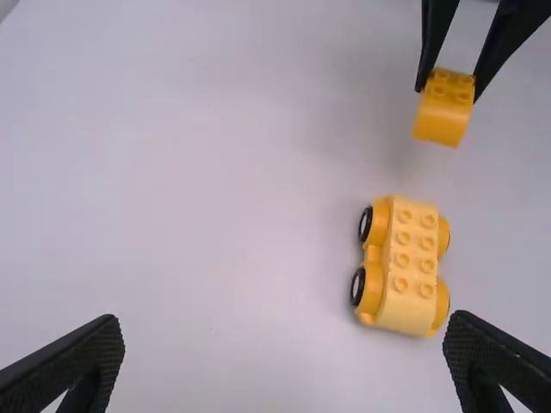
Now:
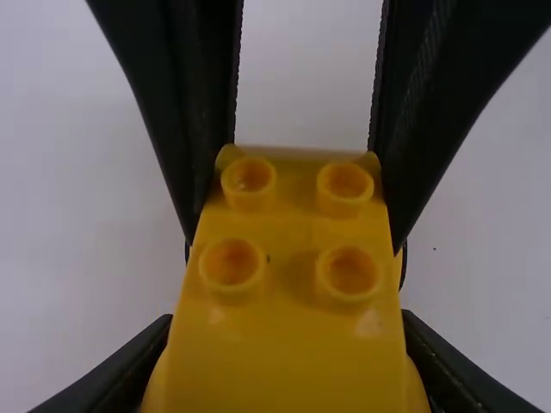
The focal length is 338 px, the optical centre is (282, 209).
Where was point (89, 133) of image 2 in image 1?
[299, 145]
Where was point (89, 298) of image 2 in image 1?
[319, 234]
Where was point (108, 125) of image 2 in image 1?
[309, 141]
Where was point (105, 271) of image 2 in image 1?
[323, 224]
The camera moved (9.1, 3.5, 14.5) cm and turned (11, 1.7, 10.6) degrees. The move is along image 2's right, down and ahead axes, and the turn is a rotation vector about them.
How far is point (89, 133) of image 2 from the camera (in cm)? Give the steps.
Match in image 1: (299, 145)
Lens distortion: small
Corrected for the turn = (299, 145) rotated by (-11, -1.7, -10.6) degrees = (283, 209)
Parallax in x = 283 - 89 = 194 px
Pixels from centre = 283 - 282 = 1 px
Depth = (focal length × move right - pixels from centre × move ahead) / parallax = (338 × 9.1 - 1 × 14.5) / 194 = (3075.8 - 14.5) / 194 = 3061.3 / 194 = 15.8 cm
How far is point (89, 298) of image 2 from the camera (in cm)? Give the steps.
Match in image 1: (319, 234)
Lens distortion: small
Corrected for the turn = (319, 234) rotated by (-11, -1.7, -10.6) degrees = (320, 294)
Parallax in x = 320 - 89 = 231 px
Pixels from centre = 320 - 282 = 38 px
Depth = (focal length × move right - pixels from centre × move ahead) / parallax = (338 × 9.1 - 38 × 14.5) / 231 = (3075.8 - 551) / 231 = 2524.8 / 231 = 10.9 cm
